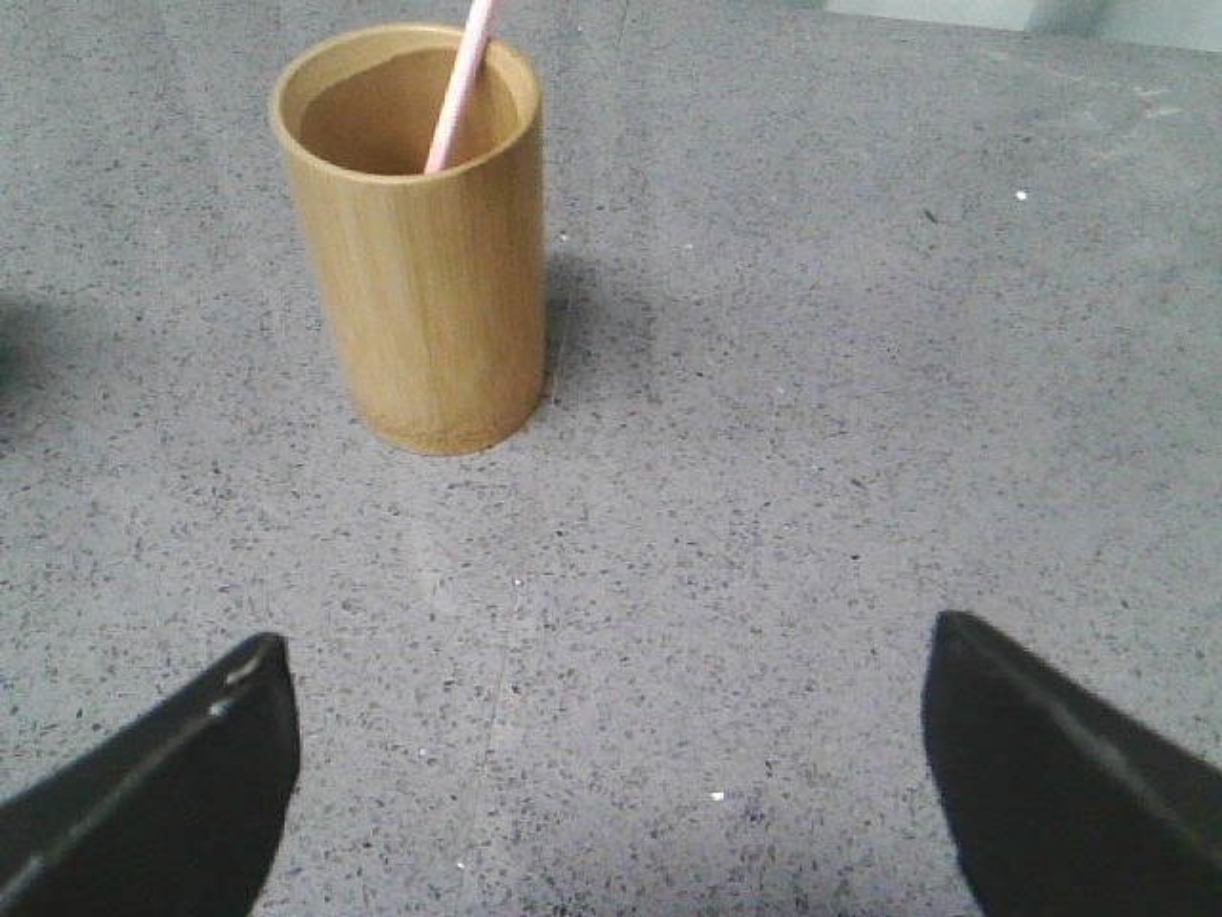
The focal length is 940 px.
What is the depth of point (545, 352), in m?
0.40
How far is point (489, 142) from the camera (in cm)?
31.9
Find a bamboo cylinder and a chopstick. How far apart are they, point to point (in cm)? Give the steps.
Bamboo cylinder: at (417, 237), depth ≈ 27.1 cm
Chopstick: at (461, 86), depth ≈ 30.2 cm
Gap in the image plane ≈ 5.5 cm
Depth gap = 30.2 - 27.1 = 3.1 cm
Total distance = √(gap in the image plane² + depth gap²) = √(5.5² + 3.1²) = 6.3 cm
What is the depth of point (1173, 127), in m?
0.52
